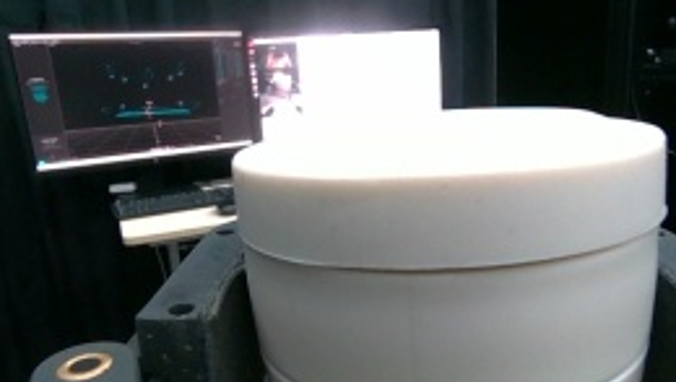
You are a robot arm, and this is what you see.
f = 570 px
Please compare the wide white lid @ column 451, row 178 and pixel column 586, row 24 and say which is nearer to the camera. -> wide white lid @ column 451, row 178
Can you see the keyboard? -> yes
How far is pixel column 461, row 45 located from pixel column 609, row 310 (metres)? A rough figure will do. -> 2.0
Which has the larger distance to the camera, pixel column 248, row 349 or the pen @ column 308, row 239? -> not in the image
